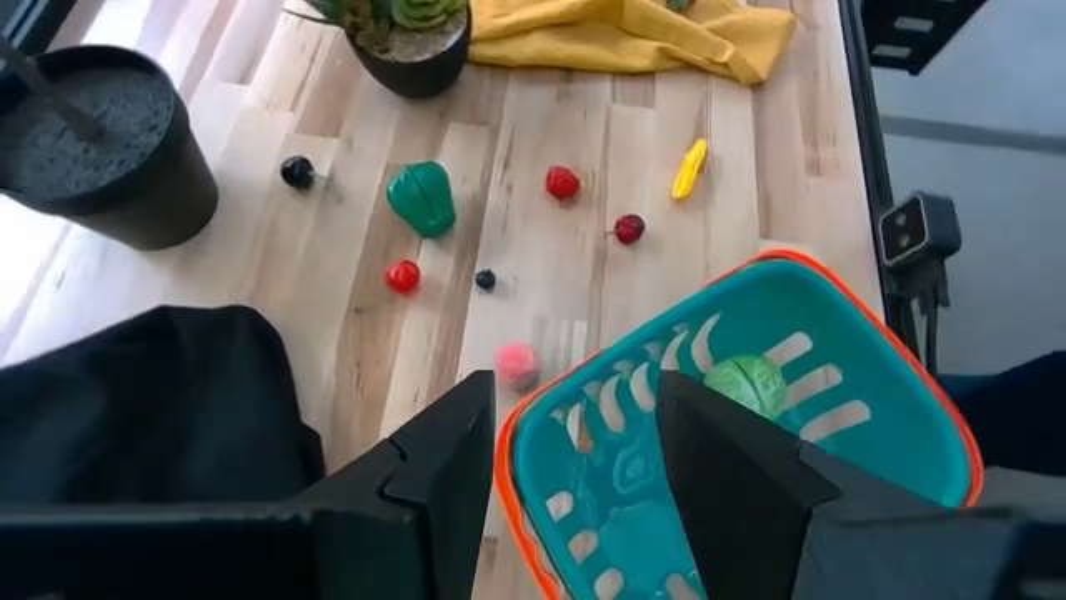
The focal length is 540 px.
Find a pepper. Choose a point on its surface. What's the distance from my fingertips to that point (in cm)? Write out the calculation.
Where the fingertips would meet: pixel (586, 399), depth ≈ 11.0 cm
Pepper: pixel (420, 189), depth ≈ 38.8 cm
Forward = object depth - fingertip depth = 38.8 - 11.0 = 27.8 cm
Right of the fingertips ≈ -9.3 cm
Down from the fingertips ≈ -10.2 cm
Straight-line distance = √(forward² + right² + down²) = √(27.8² + (-9.3)² + (-10.2)²) = 31.0 cm
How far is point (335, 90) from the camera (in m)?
0.471
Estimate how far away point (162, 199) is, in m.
0.352
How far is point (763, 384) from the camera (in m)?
0.346
